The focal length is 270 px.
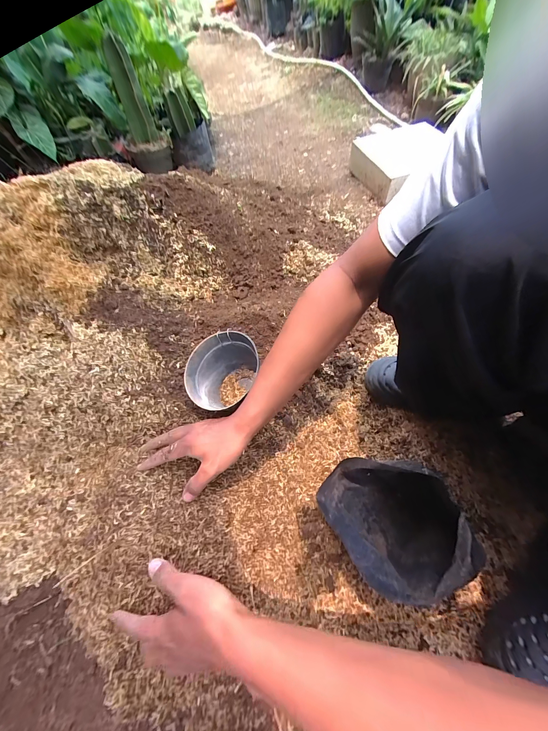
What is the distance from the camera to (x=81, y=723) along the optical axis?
11.99 inches

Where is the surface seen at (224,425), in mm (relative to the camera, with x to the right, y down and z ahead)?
(-71, 87, 383)

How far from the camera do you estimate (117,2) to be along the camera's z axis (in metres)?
0.854

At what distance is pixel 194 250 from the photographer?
578mm

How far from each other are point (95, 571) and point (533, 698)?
1.447 ft

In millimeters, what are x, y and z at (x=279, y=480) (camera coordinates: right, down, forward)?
(10, 192, 444)

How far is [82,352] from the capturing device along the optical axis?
0.450 metres

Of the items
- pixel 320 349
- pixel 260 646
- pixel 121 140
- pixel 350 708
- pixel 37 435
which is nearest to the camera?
pixel 350 708

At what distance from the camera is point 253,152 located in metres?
1.303

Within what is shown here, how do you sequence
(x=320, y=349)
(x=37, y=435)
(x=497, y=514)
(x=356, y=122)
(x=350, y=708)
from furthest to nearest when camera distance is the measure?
1. (x=356, y=122)
2. (x=497, y=514)
3. (x=37, y=435)
4. (x=320, y=349)
5. (x=350, y=708)

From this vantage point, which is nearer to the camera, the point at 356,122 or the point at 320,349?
the point at 320,349

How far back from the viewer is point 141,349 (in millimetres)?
480

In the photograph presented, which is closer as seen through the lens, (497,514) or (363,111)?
(497,514)

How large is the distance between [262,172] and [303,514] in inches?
54.45

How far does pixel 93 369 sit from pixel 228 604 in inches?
14.99

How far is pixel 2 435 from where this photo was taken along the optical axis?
0.405 metres

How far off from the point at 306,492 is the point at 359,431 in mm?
176

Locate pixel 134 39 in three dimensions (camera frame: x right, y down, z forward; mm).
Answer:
(-621, -1446, 1185)

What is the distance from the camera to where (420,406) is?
465 millimetres

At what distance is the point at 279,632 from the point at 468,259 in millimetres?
334

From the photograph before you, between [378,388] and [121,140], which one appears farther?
[121,140]

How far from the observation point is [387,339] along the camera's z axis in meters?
0.635

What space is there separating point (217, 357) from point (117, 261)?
28.9cm
